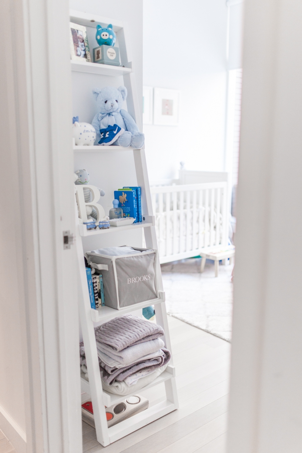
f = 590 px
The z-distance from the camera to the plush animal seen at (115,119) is 102.9in.
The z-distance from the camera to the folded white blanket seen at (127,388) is 99.8in.
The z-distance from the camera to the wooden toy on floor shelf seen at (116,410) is 106.2in.
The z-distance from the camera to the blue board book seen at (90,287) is 100.3in.
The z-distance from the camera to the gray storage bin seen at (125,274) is 100.8in.
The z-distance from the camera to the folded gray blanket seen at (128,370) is 101.1in.
